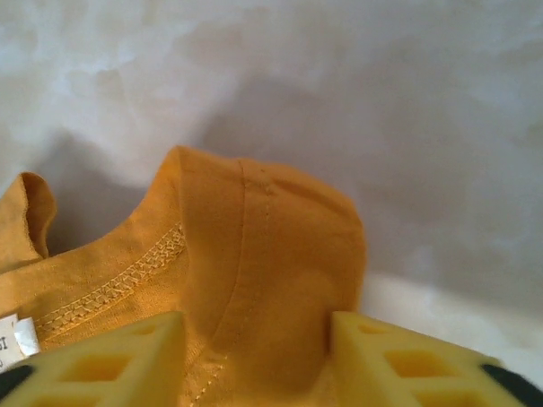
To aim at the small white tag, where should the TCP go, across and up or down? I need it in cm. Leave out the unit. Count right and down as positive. -7.7, 1.3
